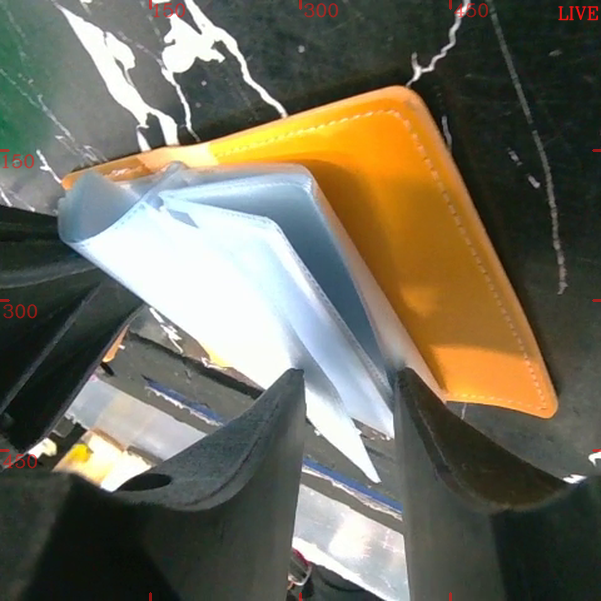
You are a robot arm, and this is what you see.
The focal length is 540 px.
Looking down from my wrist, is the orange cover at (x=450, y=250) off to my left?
No.
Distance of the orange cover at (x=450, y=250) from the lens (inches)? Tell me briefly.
I'd say 4.7 inches.
